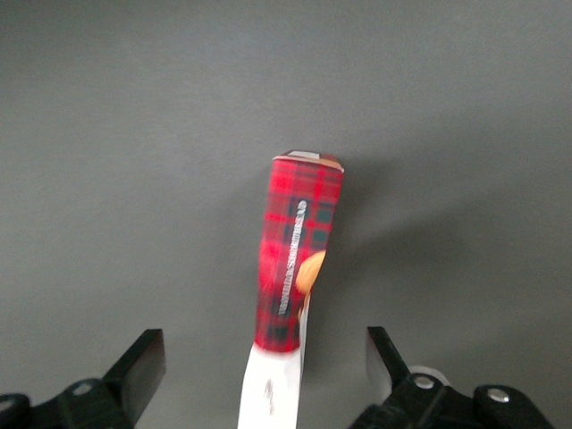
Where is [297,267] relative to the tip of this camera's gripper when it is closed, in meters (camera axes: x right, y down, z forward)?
(0.017, -0.024, 0.041)

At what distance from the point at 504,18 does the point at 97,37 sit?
0.320 m

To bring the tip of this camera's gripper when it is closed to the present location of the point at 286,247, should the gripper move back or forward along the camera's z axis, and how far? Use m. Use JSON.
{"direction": "forward", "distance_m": 0.038}

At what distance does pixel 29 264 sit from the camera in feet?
1.064

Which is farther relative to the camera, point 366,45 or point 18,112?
point 18,112

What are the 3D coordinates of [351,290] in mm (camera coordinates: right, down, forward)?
(58, 65, 316)

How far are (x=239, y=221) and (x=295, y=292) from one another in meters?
0.117

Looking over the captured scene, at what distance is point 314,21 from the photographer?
0.270m

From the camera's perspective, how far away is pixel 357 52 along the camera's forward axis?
0.273 meters

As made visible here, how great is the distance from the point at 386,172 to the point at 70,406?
260 millimetres

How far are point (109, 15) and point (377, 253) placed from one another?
296mm

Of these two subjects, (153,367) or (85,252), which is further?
(85,252)

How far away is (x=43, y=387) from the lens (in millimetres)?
353

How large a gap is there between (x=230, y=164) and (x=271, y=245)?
116mm

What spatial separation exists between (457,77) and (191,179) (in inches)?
9.17

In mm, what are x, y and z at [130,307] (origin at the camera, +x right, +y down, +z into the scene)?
(-150, 85, 329)

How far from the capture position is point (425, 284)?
0.312 meters

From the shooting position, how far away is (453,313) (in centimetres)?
31.6

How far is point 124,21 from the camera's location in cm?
27.6

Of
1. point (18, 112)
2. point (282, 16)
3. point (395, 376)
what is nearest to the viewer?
point (395, 376)

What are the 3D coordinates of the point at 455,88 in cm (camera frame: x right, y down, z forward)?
(13.3, -10.4, 27.5)

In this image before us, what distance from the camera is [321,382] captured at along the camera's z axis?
1.107ft

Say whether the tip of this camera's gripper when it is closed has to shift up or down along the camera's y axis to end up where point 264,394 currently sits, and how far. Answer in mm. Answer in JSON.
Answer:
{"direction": "down", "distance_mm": 64}

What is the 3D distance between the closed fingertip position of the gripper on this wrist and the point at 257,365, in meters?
0.079

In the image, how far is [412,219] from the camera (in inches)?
11.80

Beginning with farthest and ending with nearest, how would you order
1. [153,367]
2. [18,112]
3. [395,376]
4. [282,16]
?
[18,112], [282,16], [153,367], [395,376]

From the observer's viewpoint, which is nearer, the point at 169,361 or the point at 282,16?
the point at 282,16
